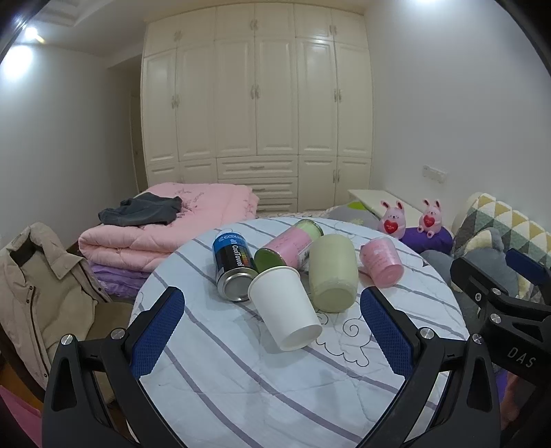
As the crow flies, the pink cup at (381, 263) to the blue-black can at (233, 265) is 22.2cm.
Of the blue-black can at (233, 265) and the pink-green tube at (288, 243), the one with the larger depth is the pink-green tube.
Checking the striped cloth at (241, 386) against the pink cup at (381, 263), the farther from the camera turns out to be the pink cup.
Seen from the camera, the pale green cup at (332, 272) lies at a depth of 26.2cm.
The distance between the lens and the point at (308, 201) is 214.0cm.
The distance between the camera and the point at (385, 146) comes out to 166.2cm.
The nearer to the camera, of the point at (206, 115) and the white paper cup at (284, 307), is the white paper cup at (284, 307).
